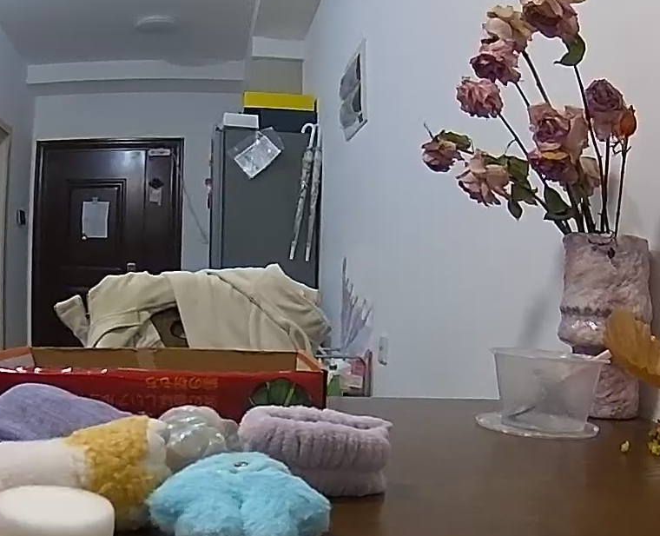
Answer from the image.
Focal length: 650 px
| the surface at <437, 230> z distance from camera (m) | 1.71 |
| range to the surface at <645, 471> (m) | 0.51 |
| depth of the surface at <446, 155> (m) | 1.01 |
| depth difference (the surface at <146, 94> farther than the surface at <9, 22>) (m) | 1.21 |
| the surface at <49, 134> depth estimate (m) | 4.78 |
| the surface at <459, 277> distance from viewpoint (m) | 1.56 |
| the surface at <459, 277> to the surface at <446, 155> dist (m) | 0.59 |
